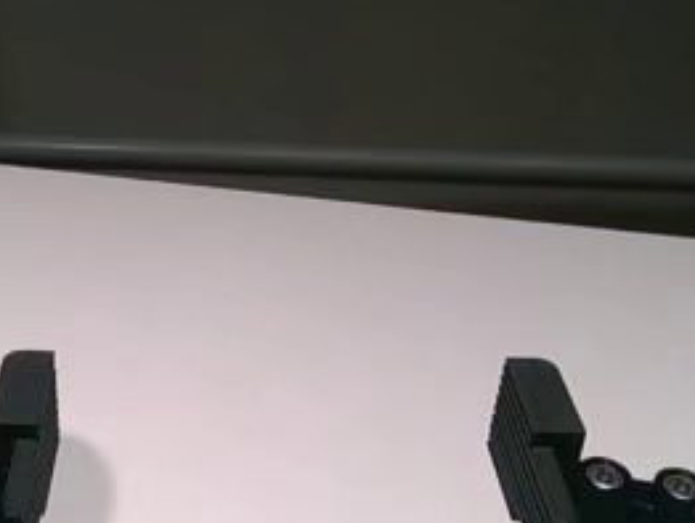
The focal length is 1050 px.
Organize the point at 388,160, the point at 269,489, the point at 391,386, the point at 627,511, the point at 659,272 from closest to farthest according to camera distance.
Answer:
the point at 627,511 < the point at 269,489 < the point at 391,386 < the point at 659,272 < the point at 388,160

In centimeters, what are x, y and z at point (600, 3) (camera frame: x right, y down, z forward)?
(20.7, -21.4, 89.9)

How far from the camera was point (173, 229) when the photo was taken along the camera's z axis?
0.436 meters

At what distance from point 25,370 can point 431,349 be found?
22.7 cm

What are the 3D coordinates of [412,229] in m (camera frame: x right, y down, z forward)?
(0.026, -0.013, 0.448)

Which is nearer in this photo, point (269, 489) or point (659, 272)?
point (269, 489)

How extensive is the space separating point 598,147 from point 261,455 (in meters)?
0.712

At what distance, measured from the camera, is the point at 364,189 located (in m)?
0.867

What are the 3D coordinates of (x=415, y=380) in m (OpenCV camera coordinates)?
(0.022, 0.040, 0.359)

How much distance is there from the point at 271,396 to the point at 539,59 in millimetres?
646

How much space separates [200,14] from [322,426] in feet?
2.084

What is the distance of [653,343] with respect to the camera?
388 millimetres

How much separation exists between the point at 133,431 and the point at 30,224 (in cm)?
14.4

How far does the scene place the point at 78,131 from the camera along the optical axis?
3.147 feet

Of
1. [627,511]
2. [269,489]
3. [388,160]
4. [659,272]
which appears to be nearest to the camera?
[627,511]

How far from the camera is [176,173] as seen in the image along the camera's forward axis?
79.8 centimetres

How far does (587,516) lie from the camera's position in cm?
14.9

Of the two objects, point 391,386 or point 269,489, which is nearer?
point 269,489

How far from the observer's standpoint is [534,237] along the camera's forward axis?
44.8cm

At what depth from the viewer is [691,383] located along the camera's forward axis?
1.213ft

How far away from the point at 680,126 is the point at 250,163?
408 millimetres

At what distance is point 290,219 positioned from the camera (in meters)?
0.449

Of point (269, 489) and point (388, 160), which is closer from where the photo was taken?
point (269, 489)
